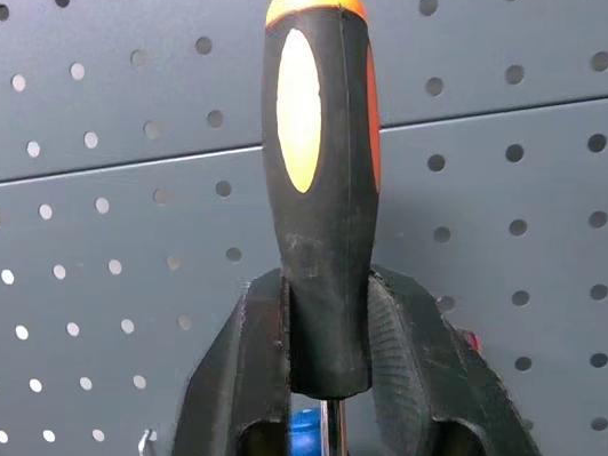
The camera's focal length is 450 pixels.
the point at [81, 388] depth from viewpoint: 19.5 cm
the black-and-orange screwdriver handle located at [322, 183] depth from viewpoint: 8.1 cm
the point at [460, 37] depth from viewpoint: 15.5 cm
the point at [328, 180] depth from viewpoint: 8.1 cm
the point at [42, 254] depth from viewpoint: 18.5 cm
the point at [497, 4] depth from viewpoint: 15.2 cm
